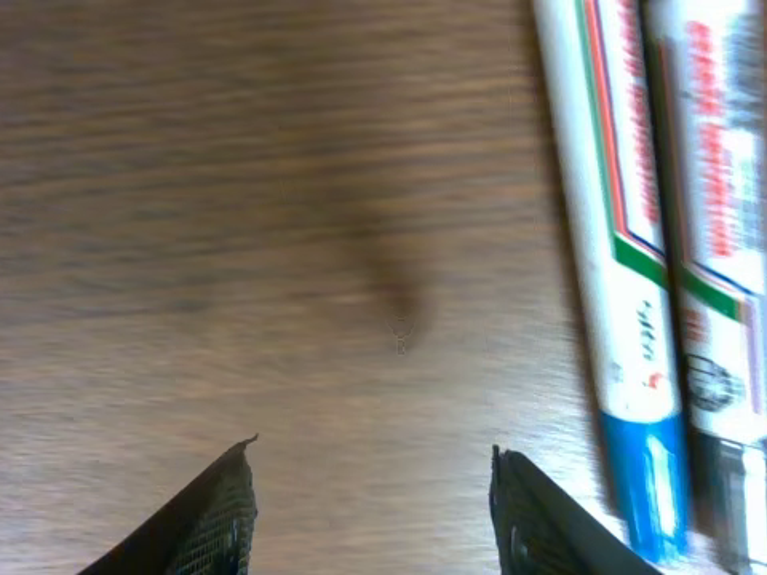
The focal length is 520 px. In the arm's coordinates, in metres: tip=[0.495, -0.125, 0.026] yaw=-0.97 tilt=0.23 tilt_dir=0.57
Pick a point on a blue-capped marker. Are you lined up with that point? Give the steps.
Blue-capped marker: at (592, 45)
Spot straight below the gripper: (374, 398)
Gap right in the image ≈ 0.043 m
Gap up in the image ≈ 0.080 m
Image right, in the arm's axes = (cos(yaw), sin(yaw)) = (cos(-0.97), sin(-0.97)) = (0.565, -0.825)
Image up, in the arm's axes = (-sin(yaw), cos(yaw)) = (0.825, 0.565)
Move = gap right × image right + gap up × image up = 0.043 × (0.565, -0.825) + 0.080 × (0.825, 0.565) = (0.090, 0.010) m
New position = tip + move = (0.495, -0.125) + (0.090, 0.010) = (0.585, -0.115) m
Length of the move = √(0.090² + 0.010²) = 0.091 m
Lined up (within 0.02 m)? 0.091 ≥ 0.02, so no
